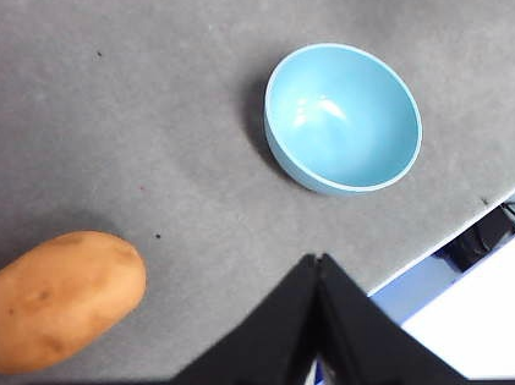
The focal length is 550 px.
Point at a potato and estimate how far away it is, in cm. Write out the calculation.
Position in the image: (56, 300)
Opposite edges: (22, 254), (85, 346)
Size in pixels = sqrt((85 - 22)^2 + (346 - 254)^2) = 112 px
Real size ≈ 6.1 cm
Distance = focal length * real size / size in pixels = 550 * 6.1 / 112 = 30.0 cm
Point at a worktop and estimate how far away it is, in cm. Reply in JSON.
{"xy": [100, 87], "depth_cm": 40.3}
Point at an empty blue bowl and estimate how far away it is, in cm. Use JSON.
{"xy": [343, 117], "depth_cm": 45.8}
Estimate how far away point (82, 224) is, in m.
0.364
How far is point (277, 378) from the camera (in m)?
0.080
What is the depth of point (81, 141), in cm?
38.4
